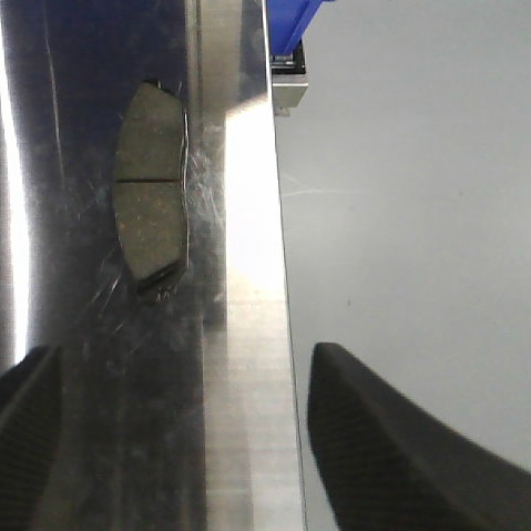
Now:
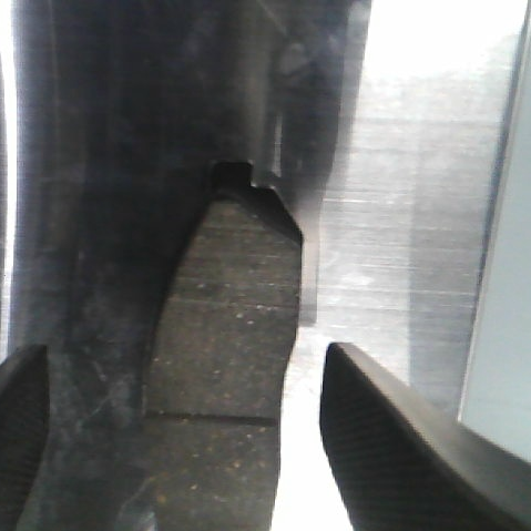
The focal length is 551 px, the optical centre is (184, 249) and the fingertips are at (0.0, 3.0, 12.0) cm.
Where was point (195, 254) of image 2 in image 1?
[133, 103]
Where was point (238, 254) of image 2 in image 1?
[152, 102]
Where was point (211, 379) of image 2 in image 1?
[144, 160]
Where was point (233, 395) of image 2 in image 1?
[155, 167]
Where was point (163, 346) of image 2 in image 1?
[120, 146]
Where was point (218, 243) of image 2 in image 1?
[143, 99]
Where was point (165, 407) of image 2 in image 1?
[123, 176]
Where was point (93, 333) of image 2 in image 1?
[87, 164]
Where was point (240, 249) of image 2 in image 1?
[152, 100]
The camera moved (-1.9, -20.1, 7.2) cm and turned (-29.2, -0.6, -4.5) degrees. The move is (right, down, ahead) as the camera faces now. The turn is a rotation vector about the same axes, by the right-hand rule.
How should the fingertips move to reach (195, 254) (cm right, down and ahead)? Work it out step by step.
Match in image 1: (133, 103)
Lens distortion: small
With the camera's turn undone = (133, 103) rotated by (29.2, 0.6, 4.5) degrees = (152, -289)
Disparity in y = -289 - 254 = -543 px
Pixels from centre = -289 - 249 = -538 px
Depth = (focal length * move down - pixels from centre * move ahead) / disparity = (551 * (-20.1) - (-538) * 7.2) / (-543) = (-11075.1 - (-3873.6)) / (-543) = -7201.5 / (-543) = 13.3 cm
Right of the camera = (x - centre x) * depth / focal length = (195 - 184) * 13.3 / 551 = 0.3 cm
Down from the camera = (y - centre y) * depth / focal length = (254 - 249) * 13.3 / 551 = 0.1 cm
From the fingertips = (right, down, depth) - fingertips = (0.3, 0.1, 13.3) - (0.0, 3.0, 12.0) = (0.3, -2.9, 1.3) cm
Would the fingertips close on that exact spot? no
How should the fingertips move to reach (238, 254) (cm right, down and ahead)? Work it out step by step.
Match in image 1: (152, 102)
Lens distortion: small
With the camera's turn undone = (152, 102) rotated by (29.2, 0.6, 4.5) degrees = (177, -288)
Disparity in y = -288 - 254 = -542 px
Pixels from centre = -288 - 249 = -537 px
Depth = (focal length * move down - pixels from centre * move ahead) / disparity = (551 * (-20.1) - (-537) * 7.2) / (-542) = (-11075.1 - (-3866.4)) / (-542) = -7208.7 / (-542) = 13.3 cm
Right of the camera = (x - centre x) * depth / focal length = (238 - 184) * 13.3 / 551 = 1.3 cm
Down from the camera = (y - centre y) * depth / focal length = (254 - 249) * 13.3 / 551 = 0.1 cm
From the fingertips = (right, down, depth) - fingertips = (1.3, 0.1, 13.3) - (0.0, 3.0, 12.0) = (1.3, -2.9, 1.3) cm
Would the fingertips close on that exact spot? no
